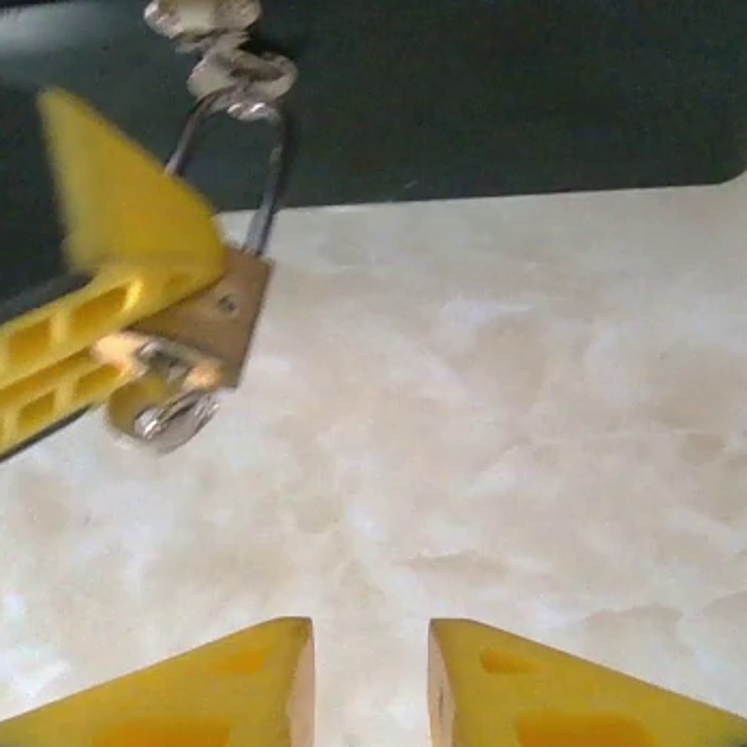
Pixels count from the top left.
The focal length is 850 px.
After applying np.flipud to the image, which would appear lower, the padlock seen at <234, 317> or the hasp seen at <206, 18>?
The hasp
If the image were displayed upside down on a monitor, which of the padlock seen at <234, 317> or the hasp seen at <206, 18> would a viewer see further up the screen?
The padlock
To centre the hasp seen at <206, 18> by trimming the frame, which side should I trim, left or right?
Right
